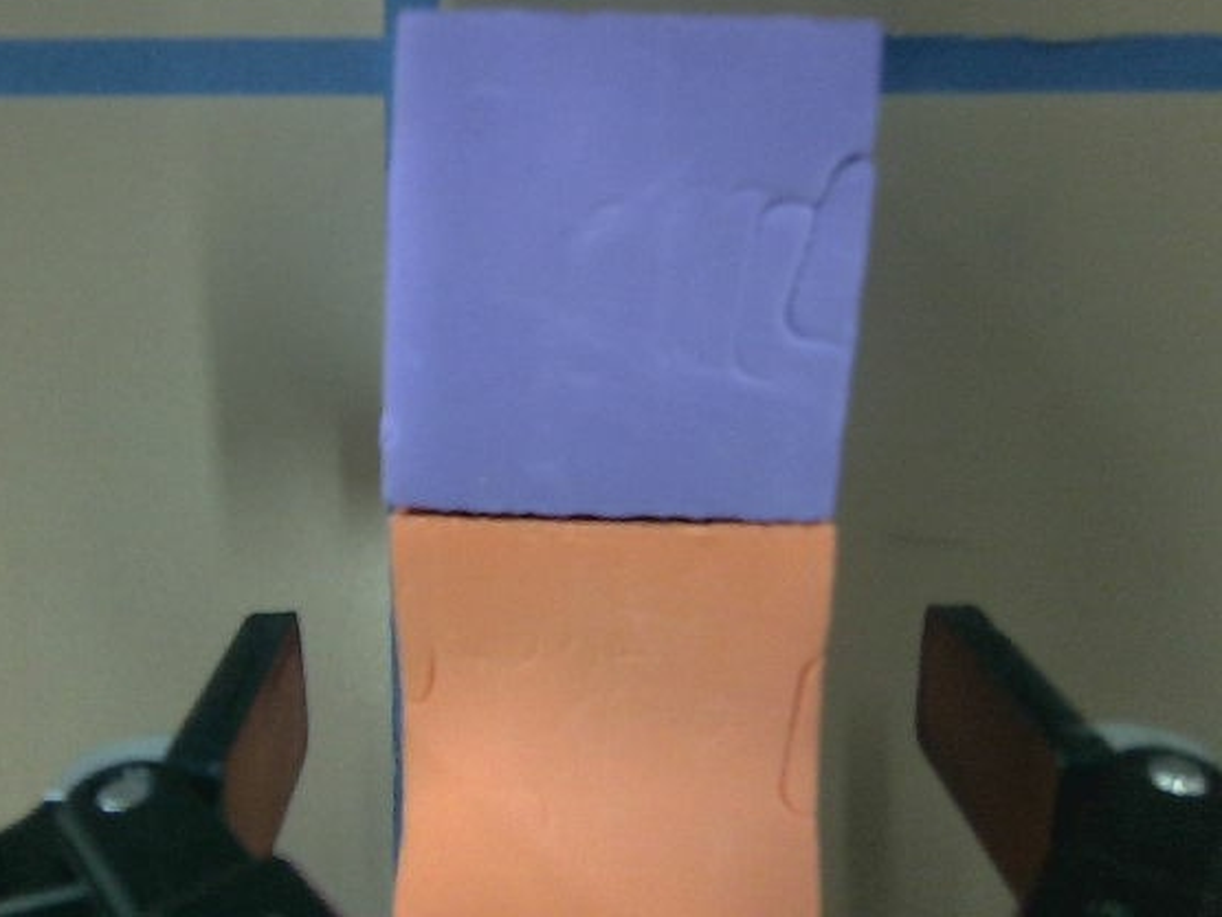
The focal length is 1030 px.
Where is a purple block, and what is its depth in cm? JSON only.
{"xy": [629, 229], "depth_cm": 12.2}
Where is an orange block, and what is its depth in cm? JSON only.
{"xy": [614, 676], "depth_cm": 12.9}
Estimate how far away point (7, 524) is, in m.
0.193
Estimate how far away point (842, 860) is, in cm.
19.8
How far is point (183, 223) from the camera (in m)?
0.185
